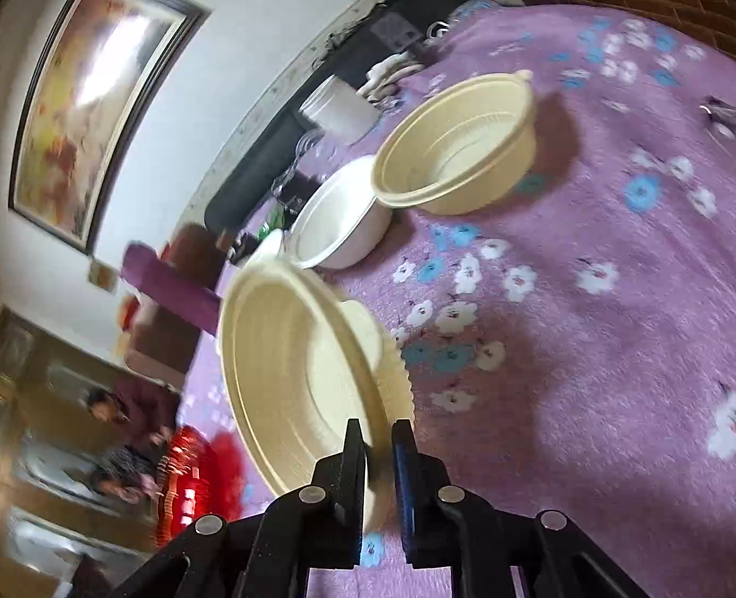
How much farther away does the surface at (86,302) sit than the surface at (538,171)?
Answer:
80.0 inches.
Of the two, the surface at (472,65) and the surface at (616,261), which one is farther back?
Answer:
The surface at (472,65).
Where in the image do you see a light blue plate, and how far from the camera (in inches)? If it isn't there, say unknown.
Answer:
unknown
